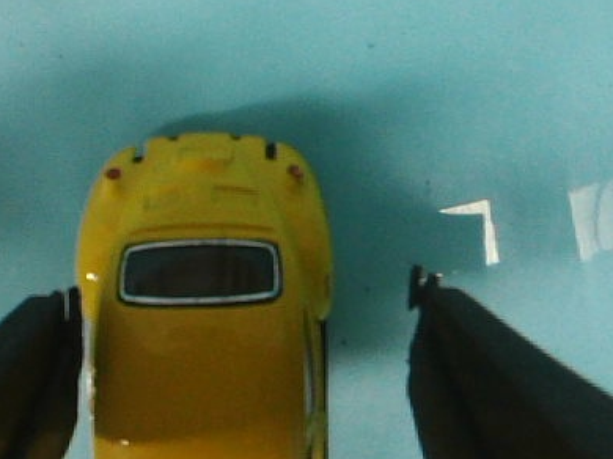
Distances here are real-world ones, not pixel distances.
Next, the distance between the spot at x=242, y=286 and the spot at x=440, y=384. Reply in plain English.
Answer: Going straight from the spot at x=242, y=286 to the spot at x=440, y=384 covers 3 cm.
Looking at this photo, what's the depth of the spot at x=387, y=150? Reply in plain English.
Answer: The scene depth at the spot at x=387, y=150 is 16 cm.
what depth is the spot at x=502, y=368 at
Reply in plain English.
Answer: As far as I can tell, the spot at x=502, y=368 is 9 cm from the camera.
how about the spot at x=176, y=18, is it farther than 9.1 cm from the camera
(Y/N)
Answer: Y
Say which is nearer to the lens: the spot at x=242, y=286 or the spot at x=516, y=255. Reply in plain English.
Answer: From the camera's viewpoint, the closer of the spot at x=242, y=286 and the spot at x=516, y=255 is the spot at x=242, y=286.
